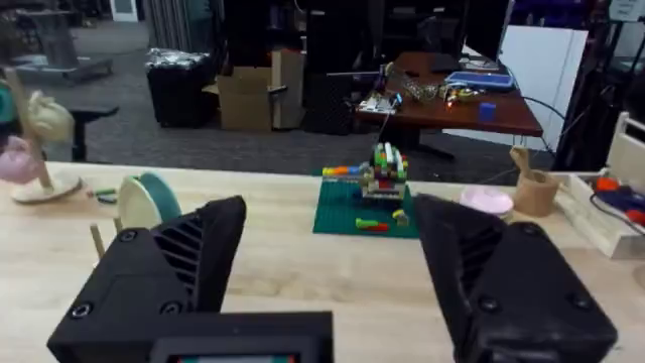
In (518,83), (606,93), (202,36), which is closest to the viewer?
(606,93)

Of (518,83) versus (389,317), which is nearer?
(389,317)

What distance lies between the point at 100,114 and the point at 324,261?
137.5 centimetres

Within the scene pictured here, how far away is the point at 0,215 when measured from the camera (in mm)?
579

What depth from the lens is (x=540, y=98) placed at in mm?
3140

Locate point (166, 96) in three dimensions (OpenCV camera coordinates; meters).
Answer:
(-1.436, -0.718, 3.306)

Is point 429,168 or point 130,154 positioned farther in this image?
point 130,154

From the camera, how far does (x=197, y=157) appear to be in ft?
9.388

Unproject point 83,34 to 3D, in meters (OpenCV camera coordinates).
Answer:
(-3.655, -2.124, 5.518)

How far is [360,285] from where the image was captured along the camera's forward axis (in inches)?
17.98

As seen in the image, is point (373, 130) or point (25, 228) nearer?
point (25, 228)

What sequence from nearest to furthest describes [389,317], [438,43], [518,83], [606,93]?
[389,317]
[606,93]
[438,43]
[518,83]

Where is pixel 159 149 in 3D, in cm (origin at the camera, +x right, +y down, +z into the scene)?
(-135.5, -21.5, 298.8)

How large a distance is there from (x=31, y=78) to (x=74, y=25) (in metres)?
1.546

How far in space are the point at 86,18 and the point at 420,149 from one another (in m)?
5.396

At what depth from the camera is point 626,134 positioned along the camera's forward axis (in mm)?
625

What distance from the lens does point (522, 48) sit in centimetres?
301.0

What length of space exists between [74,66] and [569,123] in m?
5.367

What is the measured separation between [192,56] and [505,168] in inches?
111.42

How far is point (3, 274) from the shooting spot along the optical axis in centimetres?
46.4

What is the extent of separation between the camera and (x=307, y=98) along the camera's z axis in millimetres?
3322

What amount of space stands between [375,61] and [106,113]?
2599 mm

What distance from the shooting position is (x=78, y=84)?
15.838 ft
